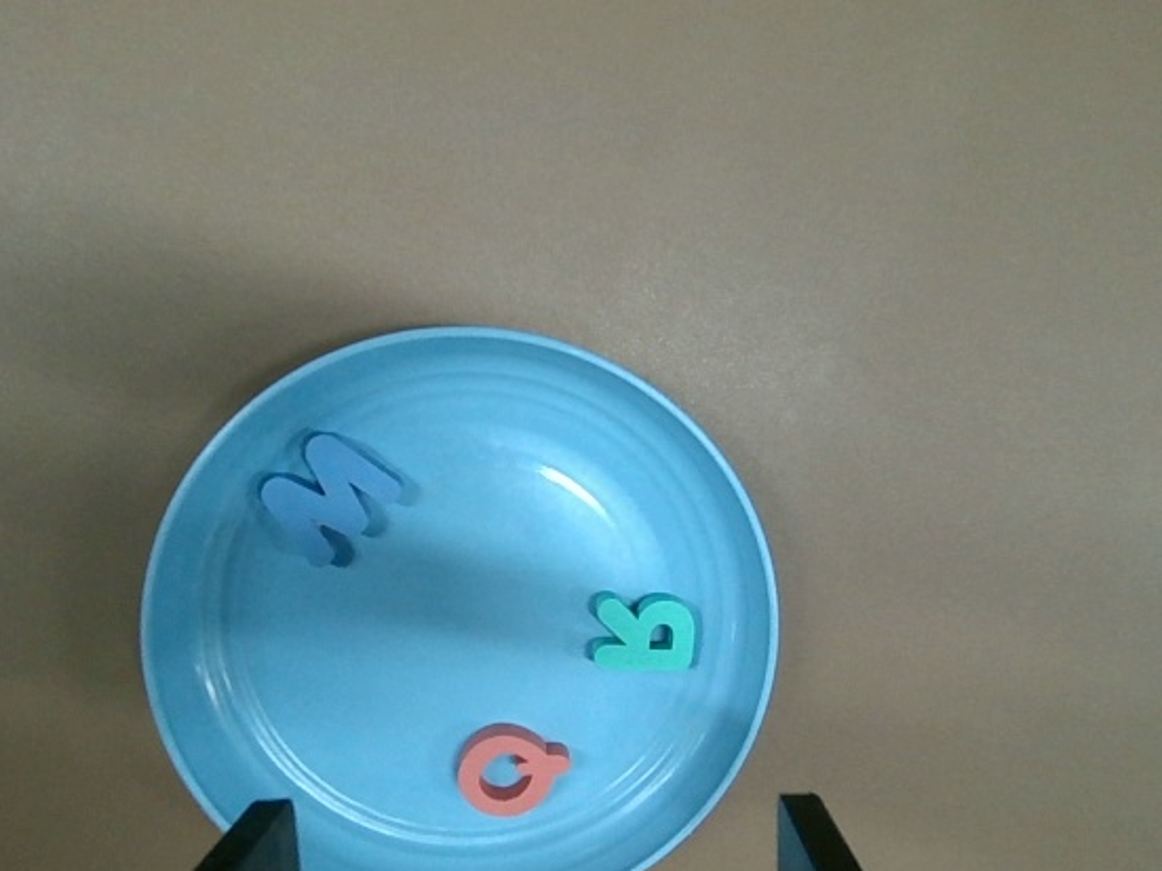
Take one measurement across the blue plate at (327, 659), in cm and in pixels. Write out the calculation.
Actual size ≈ 19.5 cm
Opposite edges: (214, 440), (709, 809)
Apparent size = √((709 - 214)² + (809 - 440)²) = 617 px
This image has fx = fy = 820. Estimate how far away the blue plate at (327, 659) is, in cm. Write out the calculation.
Depth = focal length × actual size / apparent size = 820 × 19.5 / 617 = 25.9 cm
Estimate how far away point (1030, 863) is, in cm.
32.5
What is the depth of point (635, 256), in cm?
26.4
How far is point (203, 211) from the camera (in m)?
0.246
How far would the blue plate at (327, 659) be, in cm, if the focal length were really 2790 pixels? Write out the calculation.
Depth = focal length × actual size / apparent size = 2790 × 19.5 / 617 = 88.2 cm
